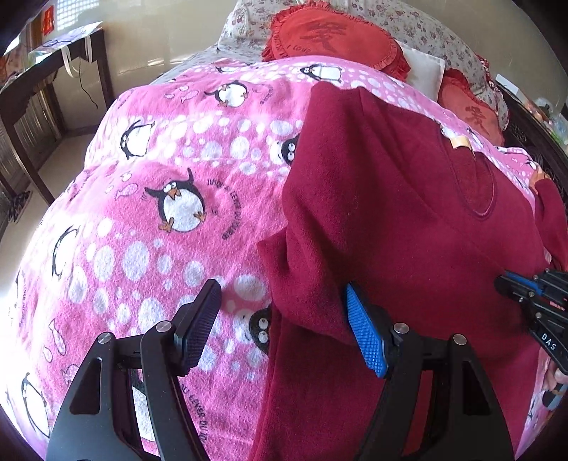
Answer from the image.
[request] Which is the closer of the two, point (x=336, y=405) or point (x=453, y=182)?
1: point (x=453, y=182)
2: point (x=336, y=405)
[reply] 2
[request] is the camera less than 9 in away from point (x=103, y=190)
1: No
2: Yes
[reply] 2
[request] Given point (x=109, y=177) and point (x=341, y=82), return the one closer to the camera.
1: point (x=341, y=82)
2: point (x=109, y=177)
[reply] 2
[request] Checking: how far is point (x=362, y=80) from my camera right now?
1: 8.0 in
2: 41.2 in
3: 23.8 in
4: 13.8 in
[reply] 1
[request] From point (x=328, y=375), how far is point (x=103, y=190)?
1: 8.7 in
2: 19.0 in
3: 4.0 in
[reply] 1
